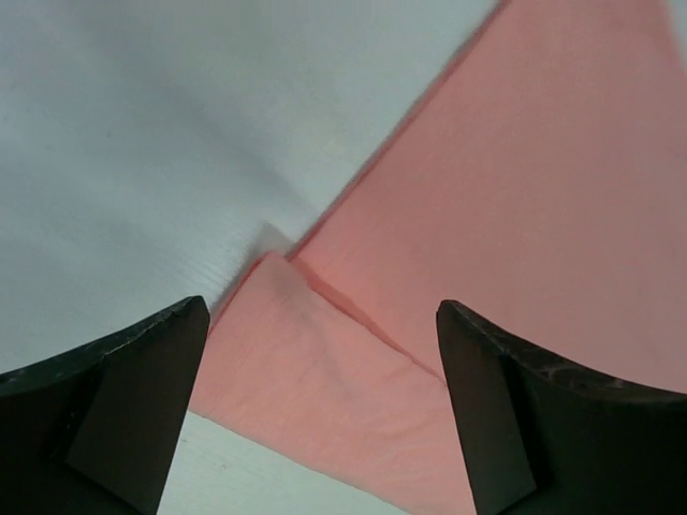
How far is the spot at pixel (125, 35) from me, looking through this camera?
=> 6.9 in from the camera.
Tell me if the spot at pixel (560, 399) is farther away than the spot at pixel (620, 229). (Y/N)
=> N.
Any idea how far the spot at pixel (194, 447) is from the spot at pixel (568, 298)?
=> ~10.6 in
